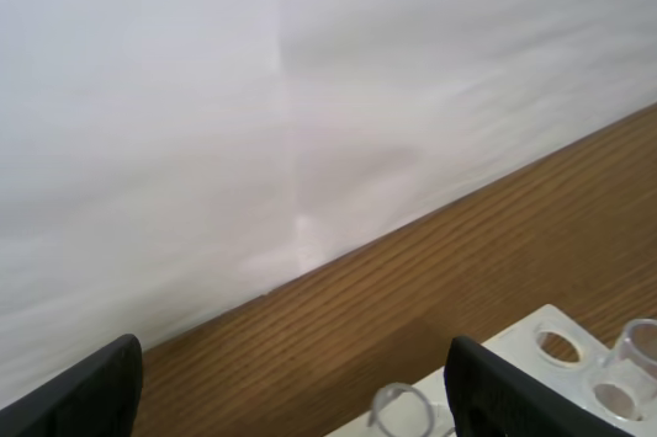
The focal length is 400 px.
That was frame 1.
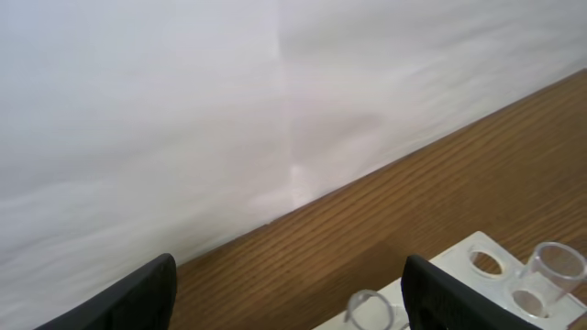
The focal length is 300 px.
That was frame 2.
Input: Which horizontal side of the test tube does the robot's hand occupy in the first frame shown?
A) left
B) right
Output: A
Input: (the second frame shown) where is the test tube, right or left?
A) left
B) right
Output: B
